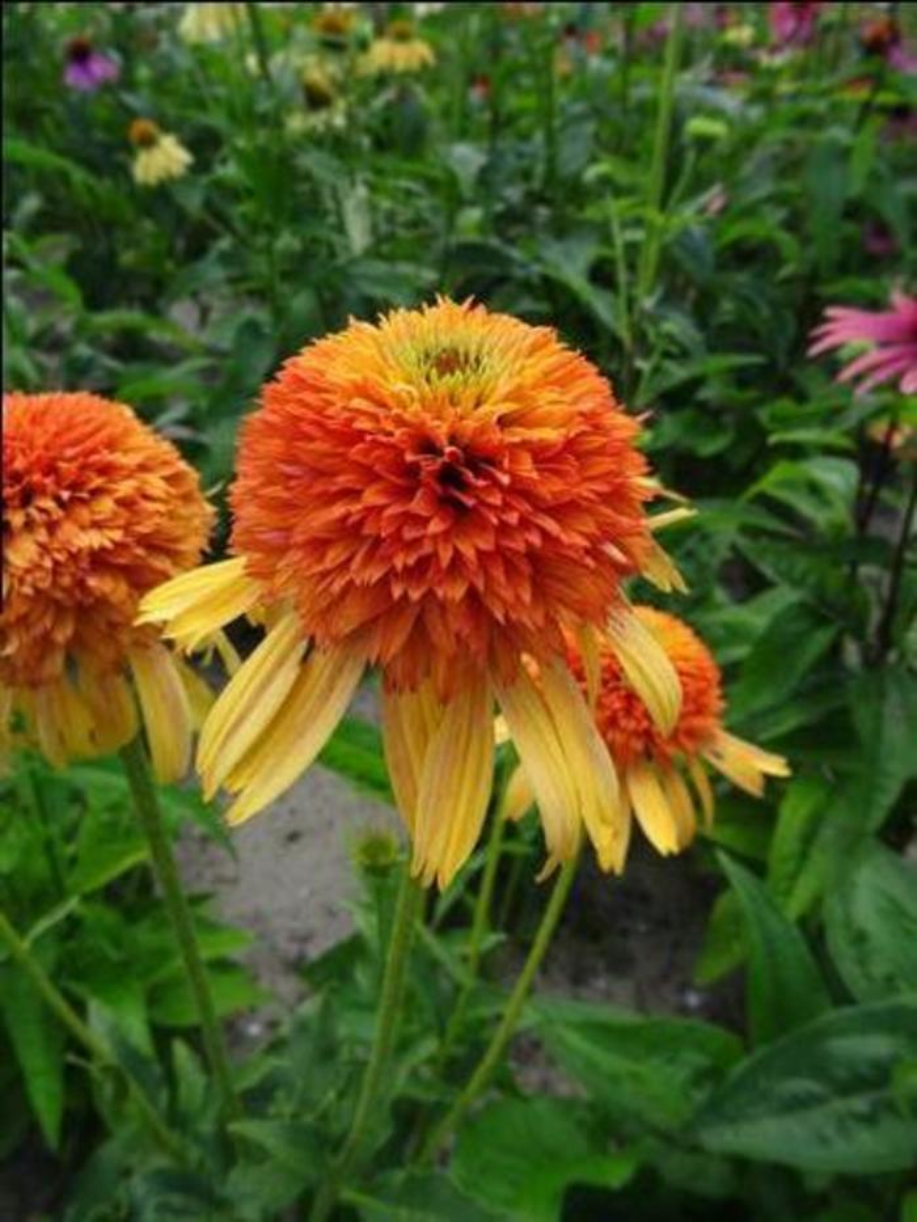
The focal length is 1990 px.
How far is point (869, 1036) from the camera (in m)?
0.39
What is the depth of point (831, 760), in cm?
52.1
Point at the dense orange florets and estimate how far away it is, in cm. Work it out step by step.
Position in the image: (440, 490)
Edge pixels: (240, 478), (641, 506)
Size in the image = sqrt((641 - 240)^2 + (506 - 478)^2) = 402 px
Actual size: about 5.6 cm
Distance from the camera = focal length * actual size / size in the image = 1990 * 5.6 / 402 = 27.7 cm
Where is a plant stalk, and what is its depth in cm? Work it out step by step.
Position in the image: (180, 920)
Edge pixels: (132, 741), (235, 1119)
Size in the image = sqrt((235 - 132)^2 + (1119 - 741)^2) = 392 px
Actual size: about 6.8 cm
Distance from the camera = focal length * actual size / size in the image = 1990 * 6.8 / 392 = 34.5 cm
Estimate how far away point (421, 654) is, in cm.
27.5
